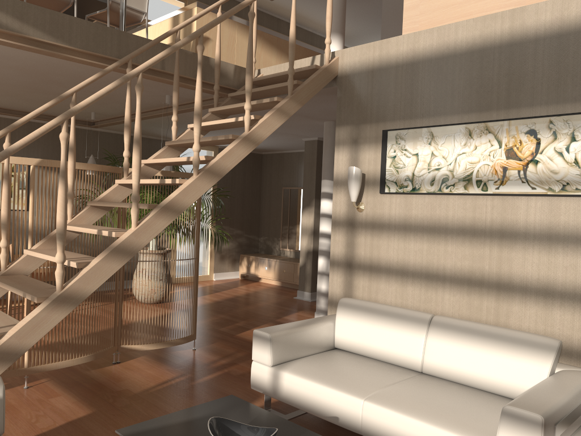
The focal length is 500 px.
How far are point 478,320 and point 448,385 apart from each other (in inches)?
25.7

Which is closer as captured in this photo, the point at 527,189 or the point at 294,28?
the point at 527,189

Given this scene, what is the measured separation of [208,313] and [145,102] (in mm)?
2640

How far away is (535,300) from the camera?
3.10 meters

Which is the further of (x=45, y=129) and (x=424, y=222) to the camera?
(x=424, y=222)

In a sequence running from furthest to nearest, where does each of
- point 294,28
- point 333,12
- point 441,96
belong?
point 333,12
point 294,28
point 441,96

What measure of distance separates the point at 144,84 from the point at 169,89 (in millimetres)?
260

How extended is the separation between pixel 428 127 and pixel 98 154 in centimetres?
542

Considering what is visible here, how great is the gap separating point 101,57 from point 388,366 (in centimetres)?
309

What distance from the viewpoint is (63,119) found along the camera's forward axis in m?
2.64

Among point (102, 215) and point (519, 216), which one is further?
point (102, 215)

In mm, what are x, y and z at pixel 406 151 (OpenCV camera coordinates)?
(860, -490, 3728)

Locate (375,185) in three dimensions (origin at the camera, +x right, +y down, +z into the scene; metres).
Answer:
(0.67, -0.25, 3.93)

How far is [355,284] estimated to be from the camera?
405 centimetres

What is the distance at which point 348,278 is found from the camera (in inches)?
162

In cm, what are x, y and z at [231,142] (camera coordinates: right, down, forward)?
(-44, -56, 373)

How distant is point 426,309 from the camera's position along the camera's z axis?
142 inches

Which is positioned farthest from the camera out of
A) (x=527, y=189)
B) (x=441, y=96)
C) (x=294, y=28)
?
(x=294, y=28)

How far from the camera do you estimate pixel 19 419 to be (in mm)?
3096

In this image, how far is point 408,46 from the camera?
375 centimetres

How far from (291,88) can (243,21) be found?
274 centimetres

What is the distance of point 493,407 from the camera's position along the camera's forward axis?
2.56 meters

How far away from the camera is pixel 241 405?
8.85 feet
